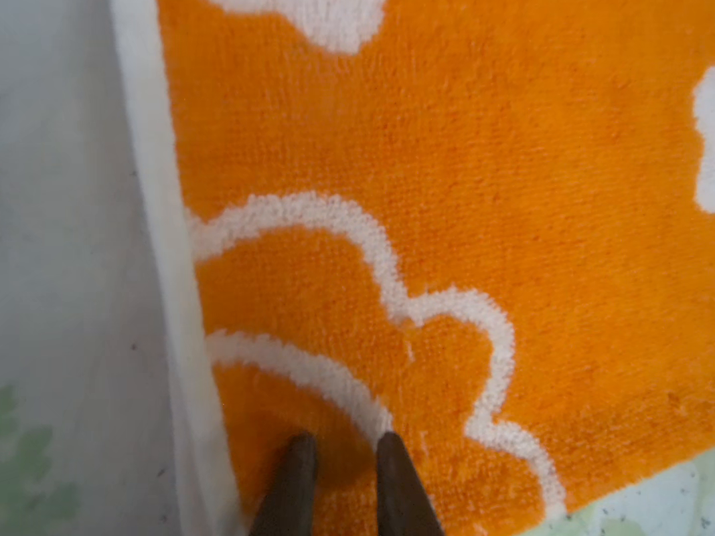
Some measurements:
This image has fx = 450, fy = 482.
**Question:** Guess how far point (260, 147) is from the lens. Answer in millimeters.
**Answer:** Approx. 81 mm

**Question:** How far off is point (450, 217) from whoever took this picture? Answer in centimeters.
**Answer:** Approx. 9.7 cm

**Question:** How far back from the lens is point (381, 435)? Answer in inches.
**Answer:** Approx. 3.8 in

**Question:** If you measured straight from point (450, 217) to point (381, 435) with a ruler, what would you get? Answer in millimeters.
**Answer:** Approx. 44 mm

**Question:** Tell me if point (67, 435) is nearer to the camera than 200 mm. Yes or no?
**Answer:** Yes

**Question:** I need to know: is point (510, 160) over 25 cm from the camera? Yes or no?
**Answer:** No

